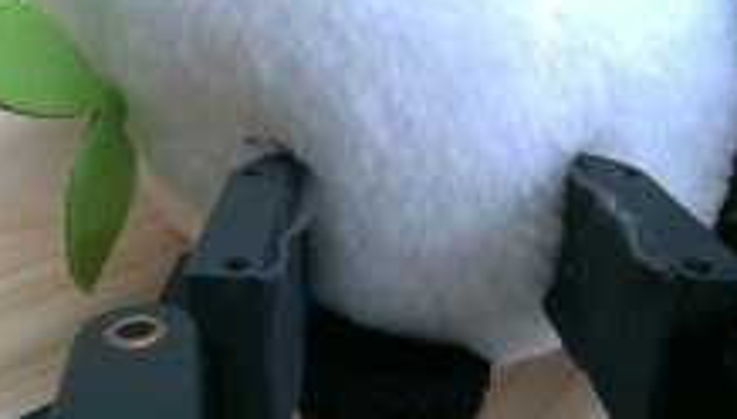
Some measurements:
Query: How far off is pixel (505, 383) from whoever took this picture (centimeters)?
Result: Pixel (505, 383) sits about 17.3 centimeters away.
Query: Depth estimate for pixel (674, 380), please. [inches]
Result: That's 3.0 inches.
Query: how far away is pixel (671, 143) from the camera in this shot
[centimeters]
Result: 11.0 centimeters, roughly.
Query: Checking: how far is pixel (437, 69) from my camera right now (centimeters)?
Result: Its depth is about 10.0 centimeters.
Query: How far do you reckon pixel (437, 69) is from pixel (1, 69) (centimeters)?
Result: ~6.1 centimeters
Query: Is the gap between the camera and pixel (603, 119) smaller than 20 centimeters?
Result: yes
